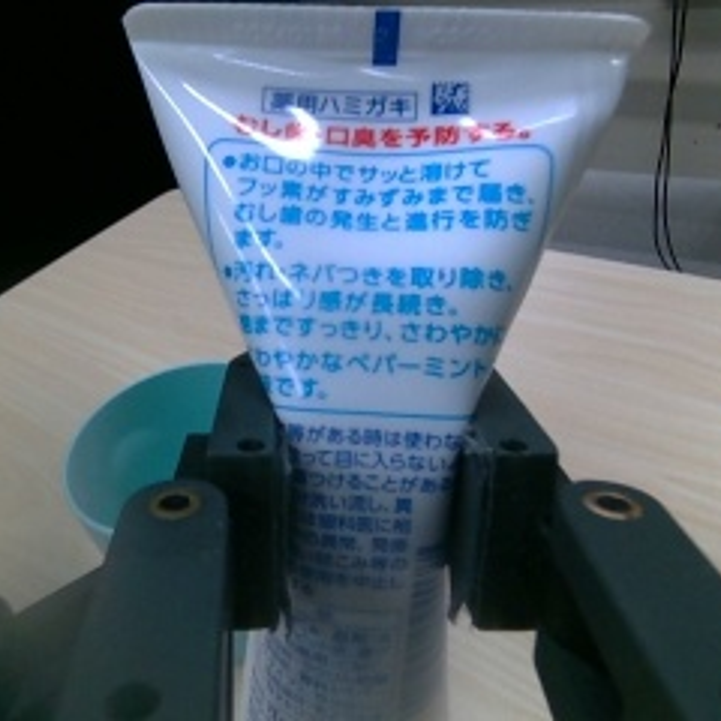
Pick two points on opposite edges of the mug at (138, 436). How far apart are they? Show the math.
Actual span ≈ 7.9 cm
Opposite edges: (72, 509), (208, 361)
Apparent span = √((208 - 72)² + (509 - 361)²) = 201 px
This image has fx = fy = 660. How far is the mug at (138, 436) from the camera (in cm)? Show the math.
Distance from the camera = focal length · actual span / apparent span = 660 · 7.9 / 201 = 25.9 cm
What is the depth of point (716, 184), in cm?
125.3
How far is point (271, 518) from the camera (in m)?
0.077
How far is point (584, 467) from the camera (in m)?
0.315
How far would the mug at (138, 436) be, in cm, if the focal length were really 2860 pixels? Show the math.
Distance from the camera = focal length · actual span / apparent span = 2860 · 7.9 / 201 = 112.4 cm
